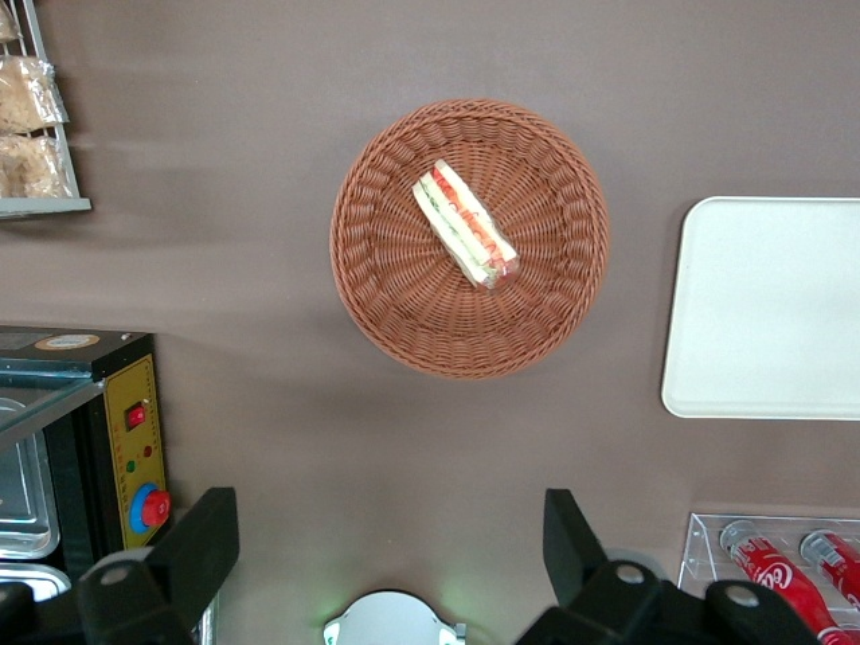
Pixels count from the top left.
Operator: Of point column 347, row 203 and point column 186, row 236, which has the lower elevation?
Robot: Point column 186, row 236
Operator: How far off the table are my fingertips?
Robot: 47 centimeters
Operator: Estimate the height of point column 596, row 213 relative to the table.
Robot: 6 centimeters
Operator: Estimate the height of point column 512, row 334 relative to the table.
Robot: 2 centimeters
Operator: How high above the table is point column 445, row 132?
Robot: 3 centimeters
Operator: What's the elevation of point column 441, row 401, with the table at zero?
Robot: 0 centimeters
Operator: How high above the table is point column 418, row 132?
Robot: 4 centimeters
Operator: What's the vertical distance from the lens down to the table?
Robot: 61 centimeters
